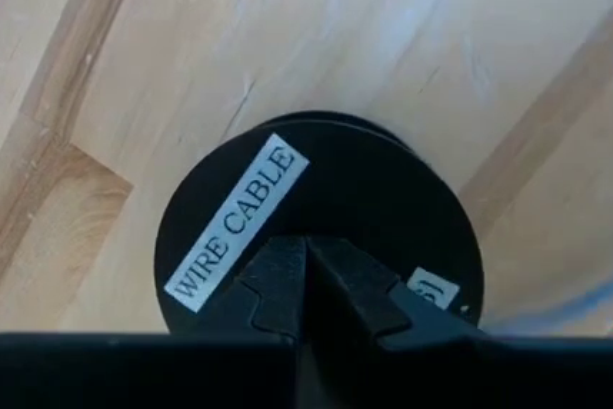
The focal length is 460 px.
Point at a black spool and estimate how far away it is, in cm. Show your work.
Location: (322, 215)
Edge pixels: (160, 224), (466, 215)
Size in pixels = sqrt((466 - 160)^2 + (224 - 215)^2) = 306 px
Physical size ≈ 6.5 cm
Depth = focal length * physical size / size in pixels = 460 * 6.5 / 306 = 9.8 cm
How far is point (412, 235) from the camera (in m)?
0.10
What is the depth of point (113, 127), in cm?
13.3
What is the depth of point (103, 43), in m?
0.13
